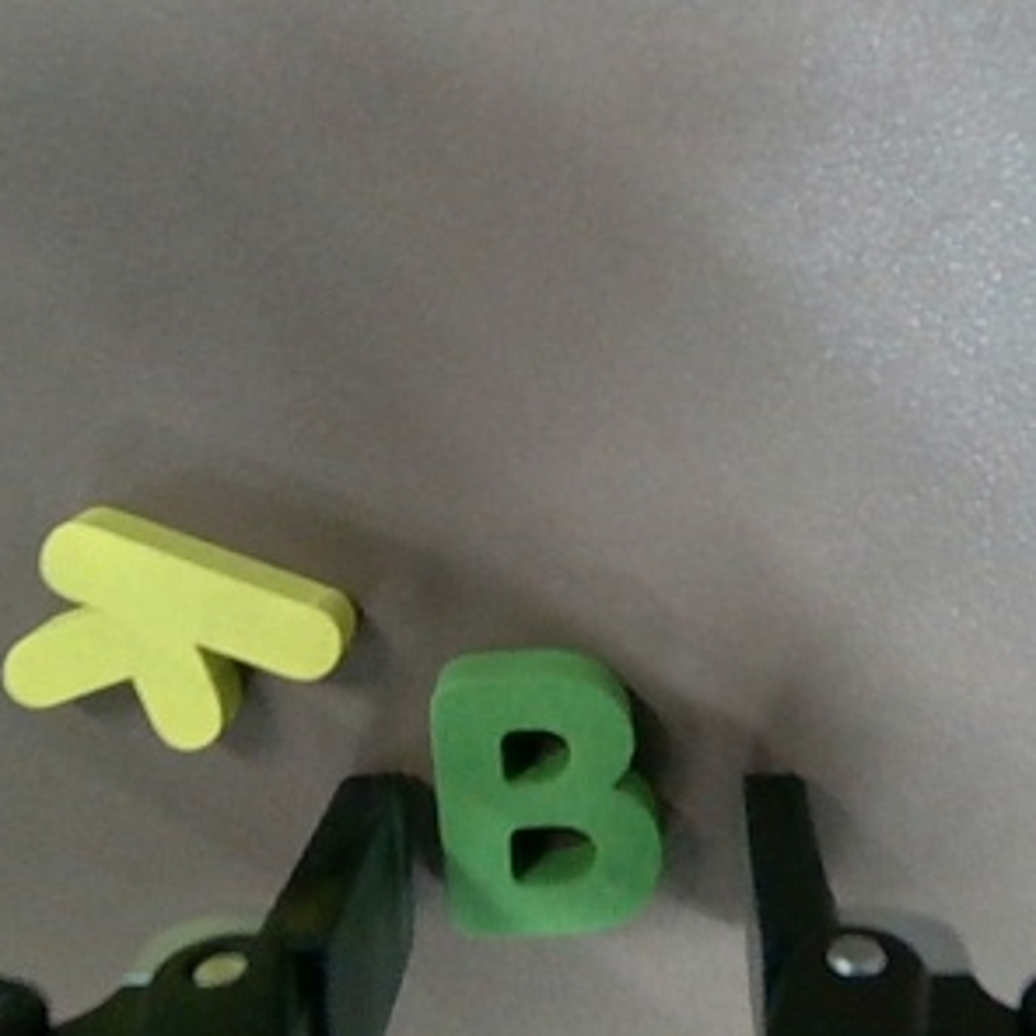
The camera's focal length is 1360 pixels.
What is the length of the small green foam letter at <551, 827> at its widest or tallest, whichever is longer? 3.2 centimeters
